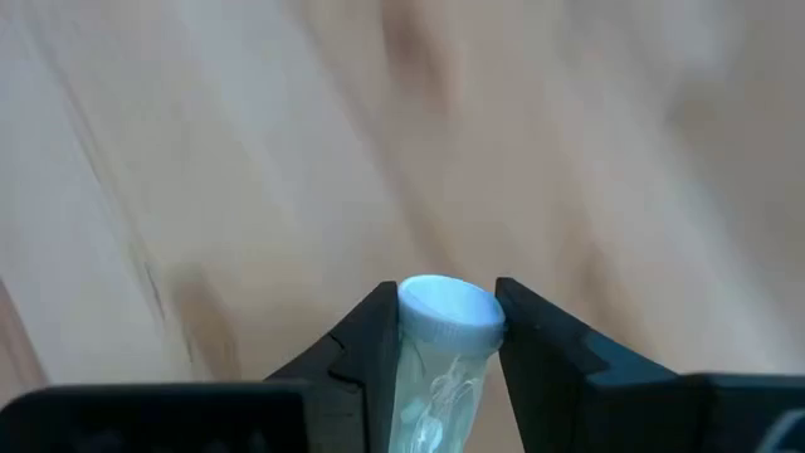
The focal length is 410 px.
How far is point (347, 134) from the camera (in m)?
0.144
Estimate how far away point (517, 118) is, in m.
0.148
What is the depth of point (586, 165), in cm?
14.7
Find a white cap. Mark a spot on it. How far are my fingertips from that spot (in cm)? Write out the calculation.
Where the fingertips would meet: pixel (450, 296), depth ≈ 10.9 cm
White cap: pixel (450, 312), depth ≈ 9.1 cm
Forward = object depth − fingertip depth = 9.1 − 10.9 = -1.8 cm
Right of the fingertips ≈ -0.2 cm
Down from the fingertips ≈ 0.1 cm
Total distance = √(forward² + right² + down²) = √((-1.8)² + (-0.2)² + 0.1²) = 1.8 cm
